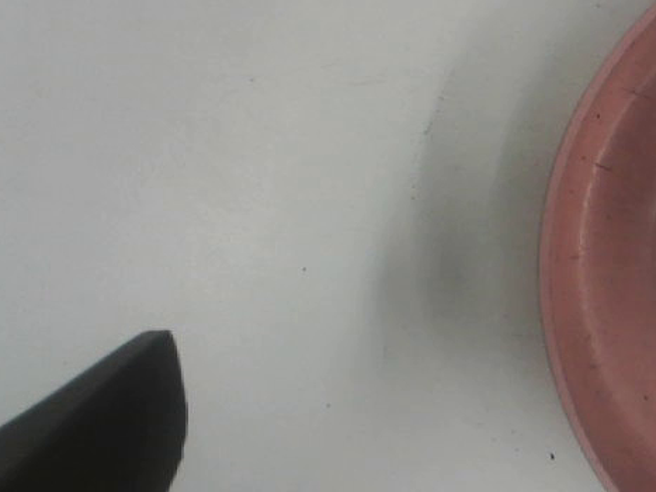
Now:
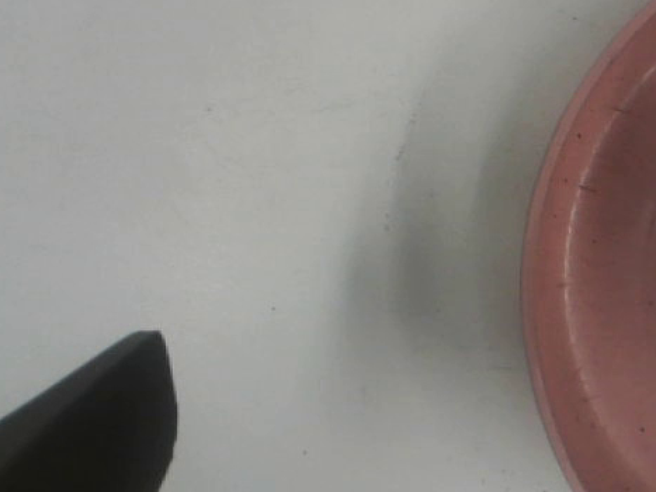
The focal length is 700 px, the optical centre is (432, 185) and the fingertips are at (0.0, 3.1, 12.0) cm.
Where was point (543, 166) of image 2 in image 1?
[562, 143]
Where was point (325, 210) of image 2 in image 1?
[355, 179]
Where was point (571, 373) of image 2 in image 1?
[581, 340]
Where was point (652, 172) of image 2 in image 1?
out of view
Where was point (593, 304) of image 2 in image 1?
[605, 276]
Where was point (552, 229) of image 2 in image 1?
[569, 204]
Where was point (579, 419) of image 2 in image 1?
[587, 385]
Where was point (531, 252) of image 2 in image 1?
[548, 225]
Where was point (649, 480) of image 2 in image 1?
[651, 445]
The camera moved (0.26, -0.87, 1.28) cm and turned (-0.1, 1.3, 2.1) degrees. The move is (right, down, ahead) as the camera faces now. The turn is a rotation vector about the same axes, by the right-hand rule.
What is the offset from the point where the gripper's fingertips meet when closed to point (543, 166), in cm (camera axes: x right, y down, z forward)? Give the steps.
In image 1: (562, 143)
Lens distortion: small
Corrected for the turn = (562, 143) rotated by (0.1, -1.3, -2.1) degrees = (544, 138)
Disparity in y = 138 - 166 = -28 px
Pixels from centre = 138 - 185 = -47 px
Depth = (focal length × move down - pixels from centre × move ahead) / disparity = (700 × (-0.87) - (-47) × 1.28) / (-28) = (-609 - (-60.16)) / (-28) = -548.84 / (-28) = 19.6 cm
Right of the camera = (x - centre x) × depth / focal length = (543 - 432) × 19.6 / 700 = 3.1 cm
Down from the camera = (y - centre y) × depth / focal length = (166 - 185) × 19.6 / 700 = -0.5 cm
From the fingertips = (right, down, depth) - fingertips = (3.1, -0.5, 19.6) - (0.0, 3.1, 12.0) = (3.1, -3.6, 7.6) cm
Between the fingers? no
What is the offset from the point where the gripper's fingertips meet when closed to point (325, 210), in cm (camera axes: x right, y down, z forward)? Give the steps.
In image 1: (355, 179)
Lens distortion: small
Corrected for the turn = (355, 179) rotated by (0.1, -1.3, -2.1) degrees = (339, 181)
Disparity in y = 181 - 210 = -29 px
Pixels from centre = 181 - 185 = -4 px
Depth = (focal length × move down - pixels from centre × move ahead) / disparity = (700 × (-0.87) - (-4) × 1.28) / (-29) = (-609 - (-5.12)) / (-29) = -603.88 / (-29) = 20.8 cm
Right of the camera = (x - centre x) × depth / focal length = (325 - 432) × 20.8 / 700 = -3.2 cm
Down from the camera = (y - centre y) × depth / focal length = (210 - 185) × 20.8 / 700 = 0.7 cm
From the fingertips = (right, down, depth) - fingertips = (-3.2, 0.7, 20.8) - (0.0, 3.1, 12.0) = (-3.2, -2.4, 8.8) cm
Between the fingers? no
